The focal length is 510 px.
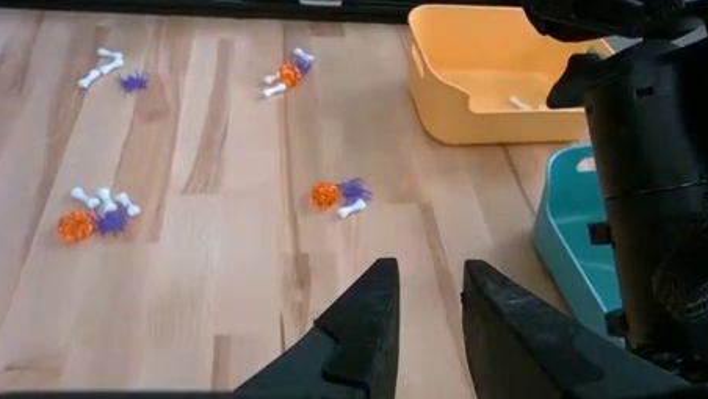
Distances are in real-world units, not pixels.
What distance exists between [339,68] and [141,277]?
311 mm

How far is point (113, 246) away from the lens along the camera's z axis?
38.4 cm

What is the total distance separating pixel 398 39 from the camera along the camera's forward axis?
620 mm

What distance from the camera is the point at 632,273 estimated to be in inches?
7.66

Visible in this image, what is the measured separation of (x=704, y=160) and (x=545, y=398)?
0.156 m

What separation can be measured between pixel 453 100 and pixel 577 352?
396 millimetres

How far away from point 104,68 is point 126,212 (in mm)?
199

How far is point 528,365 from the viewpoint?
0.069 metres

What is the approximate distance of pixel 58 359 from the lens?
32.6 cm

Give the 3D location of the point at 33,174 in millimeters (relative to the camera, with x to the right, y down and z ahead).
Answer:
(-256, -20, 425)

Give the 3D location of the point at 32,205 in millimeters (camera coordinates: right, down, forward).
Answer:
(-245, 5, 403)

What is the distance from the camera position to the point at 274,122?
494 millimetres

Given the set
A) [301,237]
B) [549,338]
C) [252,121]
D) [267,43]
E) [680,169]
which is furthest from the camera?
[267,43]

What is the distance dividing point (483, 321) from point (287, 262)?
0.309 metres

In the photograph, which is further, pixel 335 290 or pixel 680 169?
pixel 335 290

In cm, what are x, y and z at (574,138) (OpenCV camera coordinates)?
(22.5, -6.2, 50.3)

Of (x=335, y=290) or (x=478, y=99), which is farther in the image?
(x=478, y=99)

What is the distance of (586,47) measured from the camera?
1.713 feet

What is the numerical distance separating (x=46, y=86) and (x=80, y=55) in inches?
2.23

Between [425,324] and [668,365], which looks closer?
[668,365]

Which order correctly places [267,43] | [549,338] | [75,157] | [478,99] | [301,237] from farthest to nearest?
[267,43], [478,99], [75,157], [301,237], [549,338]

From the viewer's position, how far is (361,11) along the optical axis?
0.630m

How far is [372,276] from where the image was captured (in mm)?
93
